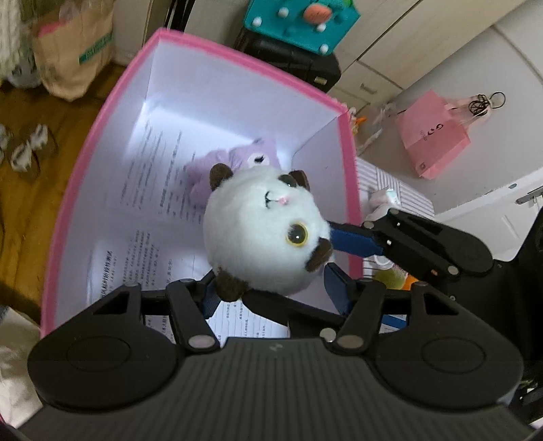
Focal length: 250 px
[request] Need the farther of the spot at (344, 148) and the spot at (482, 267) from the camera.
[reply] the spot at (344, 148)
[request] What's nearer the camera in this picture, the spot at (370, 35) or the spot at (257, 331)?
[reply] the spot at (257, 331)
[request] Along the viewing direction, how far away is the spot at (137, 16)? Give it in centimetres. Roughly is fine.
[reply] approximately 69 centimeters
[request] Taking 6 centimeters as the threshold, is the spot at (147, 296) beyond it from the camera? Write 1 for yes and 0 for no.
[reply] 1
